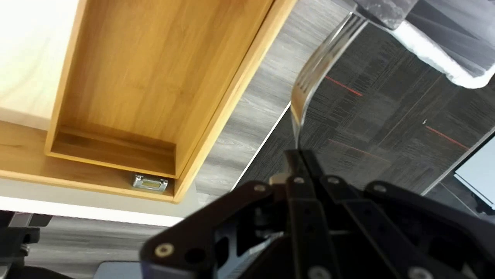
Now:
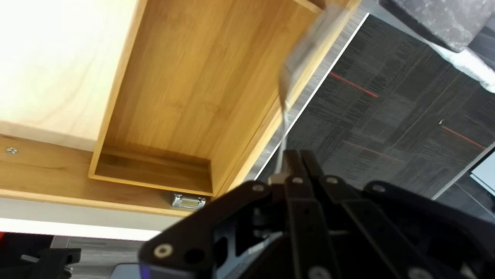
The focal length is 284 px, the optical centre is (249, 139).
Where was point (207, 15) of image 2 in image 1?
out of view
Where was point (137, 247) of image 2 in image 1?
[124, 244]
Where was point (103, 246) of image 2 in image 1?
[87, 243]
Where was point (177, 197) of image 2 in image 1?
[138, 177]
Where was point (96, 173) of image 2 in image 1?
[52, 150]
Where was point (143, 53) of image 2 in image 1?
[100, 32]
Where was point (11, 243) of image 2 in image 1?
out of view
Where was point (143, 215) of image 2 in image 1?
[102, 194]
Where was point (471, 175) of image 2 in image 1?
[455, 175]
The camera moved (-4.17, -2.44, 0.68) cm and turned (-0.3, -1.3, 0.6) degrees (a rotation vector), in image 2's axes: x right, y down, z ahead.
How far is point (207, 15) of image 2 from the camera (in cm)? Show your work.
Match in image 1: out of view, so can't triangulate
Depth ~ 29.4 cm
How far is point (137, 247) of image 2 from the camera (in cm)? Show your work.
Match in image 1: (124, 244)
Lens distortion: small
Without the rotation = (124, 244) rotated by (0.3, 1.3, -0.6) degrees = (133, 243)
Shift in x = 133 - 137 = -4 px, too small to triangulate
Depth ~ 161.6 cm
